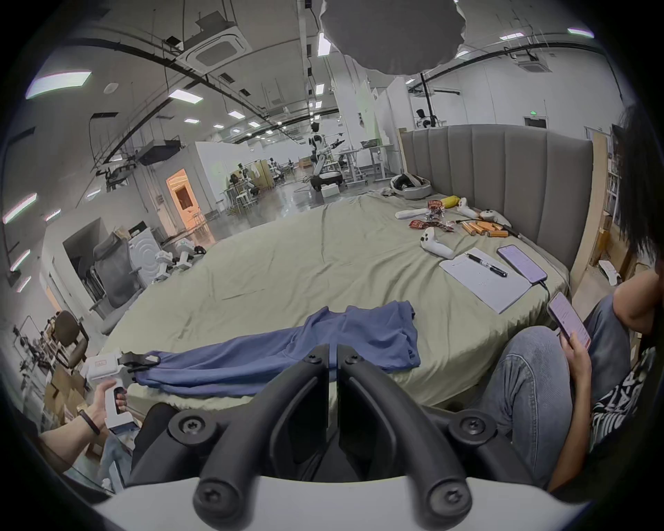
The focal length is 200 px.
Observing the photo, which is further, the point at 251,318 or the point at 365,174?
the point at 365,174

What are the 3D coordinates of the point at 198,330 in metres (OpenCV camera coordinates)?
(-0.396, 0.191, 0.476)

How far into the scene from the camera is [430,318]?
1.133 ft

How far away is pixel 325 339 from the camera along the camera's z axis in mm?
358

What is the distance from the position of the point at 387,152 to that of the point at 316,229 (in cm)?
390.6

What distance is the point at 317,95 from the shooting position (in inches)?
216.16

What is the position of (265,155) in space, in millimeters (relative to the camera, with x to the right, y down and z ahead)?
(-2528, -4209, 6489)

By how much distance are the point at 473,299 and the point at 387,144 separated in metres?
3.85

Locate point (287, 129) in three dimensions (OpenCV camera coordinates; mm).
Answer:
(-1636, -5029, 6006)

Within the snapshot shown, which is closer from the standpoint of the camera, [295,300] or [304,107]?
[295,300]

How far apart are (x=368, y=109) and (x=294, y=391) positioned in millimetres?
4571

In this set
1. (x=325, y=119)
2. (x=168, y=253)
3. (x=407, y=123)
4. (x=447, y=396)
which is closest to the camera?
(x=447, y=396)

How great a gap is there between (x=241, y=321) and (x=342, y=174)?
4.23 m

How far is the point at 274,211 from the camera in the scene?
3928 mm

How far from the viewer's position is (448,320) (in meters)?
0.33

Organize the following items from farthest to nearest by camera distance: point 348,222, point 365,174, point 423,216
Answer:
point 365,174, point 348,222, point 423,216

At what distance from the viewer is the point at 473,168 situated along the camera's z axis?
570 mm

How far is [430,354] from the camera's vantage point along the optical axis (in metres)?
0.28

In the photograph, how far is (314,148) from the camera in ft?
12.38

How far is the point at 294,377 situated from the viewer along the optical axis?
0.07 metres

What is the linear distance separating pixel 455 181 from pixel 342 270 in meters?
0.67

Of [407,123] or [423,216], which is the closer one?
[423,216]

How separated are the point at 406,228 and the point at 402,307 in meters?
0.40
